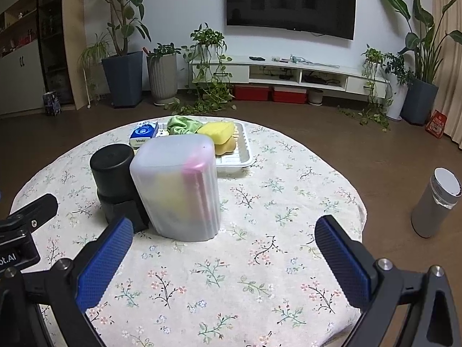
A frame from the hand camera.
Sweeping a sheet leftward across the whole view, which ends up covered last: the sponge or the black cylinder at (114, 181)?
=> The black cylinder.
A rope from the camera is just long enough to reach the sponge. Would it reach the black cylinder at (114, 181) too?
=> Yes.
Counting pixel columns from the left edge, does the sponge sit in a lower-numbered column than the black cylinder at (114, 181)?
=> No.
